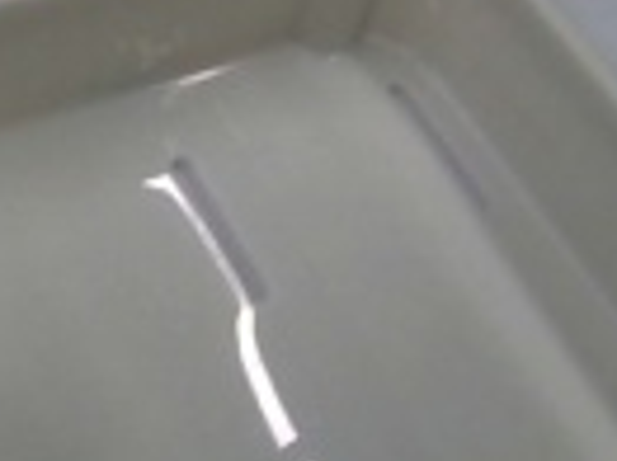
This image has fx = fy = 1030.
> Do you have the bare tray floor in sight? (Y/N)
Y
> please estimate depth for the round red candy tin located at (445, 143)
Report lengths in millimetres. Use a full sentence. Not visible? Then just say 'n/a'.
n/a
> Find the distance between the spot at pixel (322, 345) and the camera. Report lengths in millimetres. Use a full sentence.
The camera sees the spot at pixel (322, 345) at a depth of 200 mm.
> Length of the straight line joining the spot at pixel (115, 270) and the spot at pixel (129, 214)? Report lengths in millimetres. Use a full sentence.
Measured in 3D, the distance from the spot at pixel (115, 270) to the spot at pixel (129, 214) is 13 mm.
